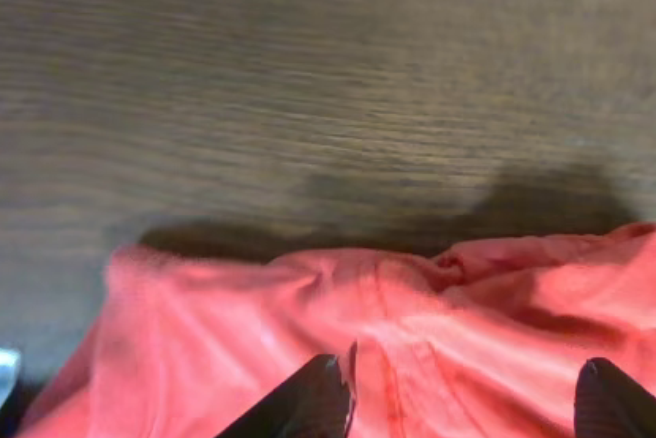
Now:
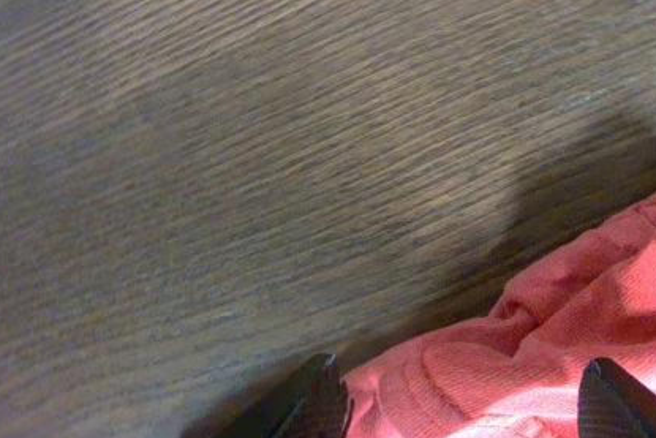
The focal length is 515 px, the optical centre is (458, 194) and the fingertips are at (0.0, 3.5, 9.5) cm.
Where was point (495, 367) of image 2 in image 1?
[427, 295]
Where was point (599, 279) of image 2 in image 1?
[524, 272]
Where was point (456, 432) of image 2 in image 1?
[373, 325]
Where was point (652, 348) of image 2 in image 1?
[537, 334]
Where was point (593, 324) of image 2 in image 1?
[506, 300]
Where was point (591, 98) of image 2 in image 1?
[582, 145]
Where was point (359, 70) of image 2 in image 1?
[429, 33]
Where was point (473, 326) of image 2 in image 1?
[418, 261]
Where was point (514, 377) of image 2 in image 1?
[436, 307]
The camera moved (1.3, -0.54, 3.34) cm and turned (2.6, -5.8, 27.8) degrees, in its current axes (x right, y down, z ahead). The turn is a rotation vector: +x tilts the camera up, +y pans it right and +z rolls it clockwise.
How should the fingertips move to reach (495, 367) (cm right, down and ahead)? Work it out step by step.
Same point in image 1: (427, 295)
Lens distortion: small
Without the rotation = (427, 295) rotated by (-2.6, 5.8, -27.8) degrees = (534, 309)
Parallax in y = 309 - 367 = -58 px
Pixels from centre = 309 - 194 = 115 px
Depth = (focal length · move down - pixels from centre · move ahead) / parallax = (515 · (-0.54) - 115 · 3.34) / (-58) = (-278.1 - 384.1) / (-58) = -662.2 / (-58) = 11.4 cm
Right of the camera = (x - centre x) · depth / focal length = (495 - 458) · 11.4 / 515 = 0.8 cm
Down from the camera = (y - centre y) · depth / focal length = (367 - 194) · 11.4 / 515 = 3.8 cm
Offset = (right, down, depth) - fingertips = (0.8, 3.8, 11.4) - (0.0, 3.5, 9.5) = (0.8, 0.3, 1.9) cm
Between the fingers? no
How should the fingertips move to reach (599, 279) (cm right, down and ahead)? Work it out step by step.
Same point in image 1: (524, 272)
Lens distortion: small
Without the rotation = (524, 272) rotated by (-2.6, 5.8, -27.8) degrees = (612, 243)
Parallax in y = 243 - 279 = -36 px
Pixels from centre = 243 - 194 = 49 px
Depth = (focal length · move down - pixels from centre · move ahead) / parallax = (515 · (-0.54) - 49 · 3.34) / (-36) = (-278.1 - 163.66) / (-36) = -441.76 / (-36) = 12.3 cm
Right of the camera = (x - centre x) · depth / focal length = (599 - 458) · 12.3 / 515 = 3.4 cm
Down from the camera = (y - centre y) · depth / focal length = (279 - 194) · 12.3 / 515 = 2.0 cm
Offset = (right, down, depth) - fingertips = (3.4, 2.0, 12.3) - (0.0, 3.5, 9.5) = (3.4, -1.5, 2.8) cm
Between the fingers? no
